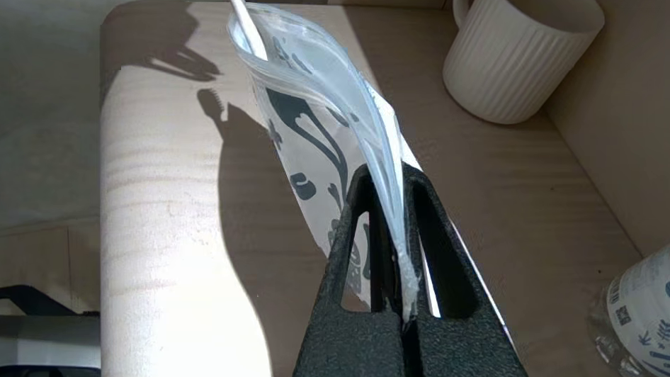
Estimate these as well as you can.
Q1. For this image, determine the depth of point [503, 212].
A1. 0.325 metres

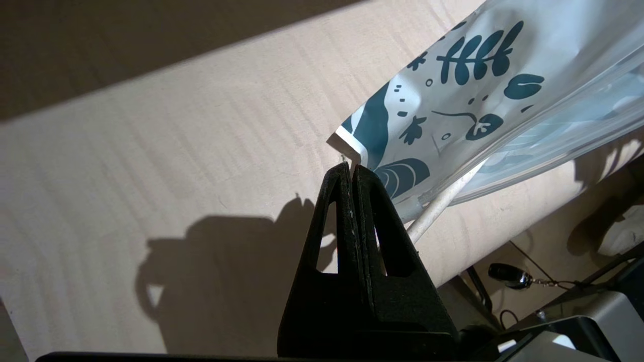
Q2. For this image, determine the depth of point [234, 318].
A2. 0.185 metres

